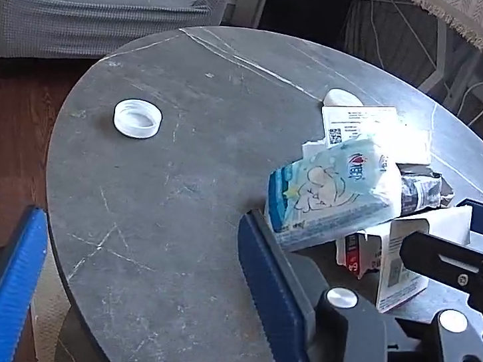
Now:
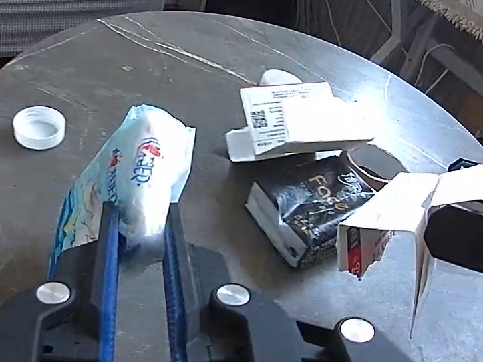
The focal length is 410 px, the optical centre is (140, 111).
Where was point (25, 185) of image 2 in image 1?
[127, 168]
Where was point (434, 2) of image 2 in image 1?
[479, 41]
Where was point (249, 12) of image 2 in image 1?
[299, 37]
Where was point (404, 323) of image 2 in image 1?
hidden
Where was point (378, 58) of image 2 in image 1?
[424, 90]
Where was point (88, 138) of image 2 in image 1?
[179, 132]
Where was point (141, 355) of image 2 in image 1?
[231, 319]
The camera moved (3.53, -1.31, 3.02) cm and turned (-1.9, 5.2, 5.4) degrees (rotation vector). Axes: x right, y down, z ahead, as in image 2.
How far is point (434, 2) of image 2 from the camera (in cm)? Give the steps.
In image 1: (479, 41)
Lens distortion: too large to triangulate
Depth ≈ 74.5 cm
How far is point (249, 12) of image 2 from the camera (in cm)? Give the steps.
In image 1: (299, 37)
Lens distortion: too large to triangulate
Depth ≈ 170.2 cm
